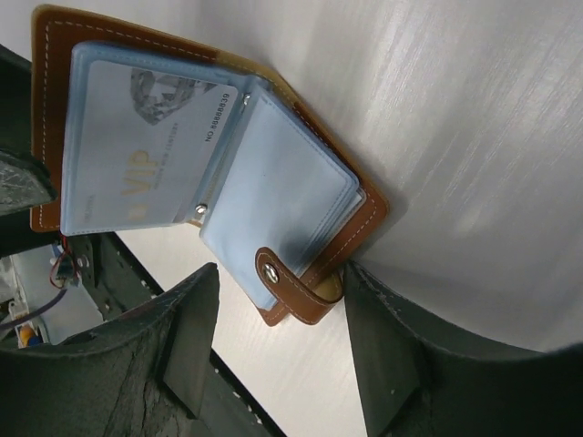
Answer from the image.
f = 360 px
What distance along the pointing axis separates the jaws from the wallet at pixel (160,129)? I need it in meters. -> 0.03
What distance along the pointing axis separates the jaws from the card holder at pixel (282,227)? I need it in meters. -> 0.02
How far should the hand move laterally to line up with the wallet? I need it in meters. Count right as positive. -> -0.05
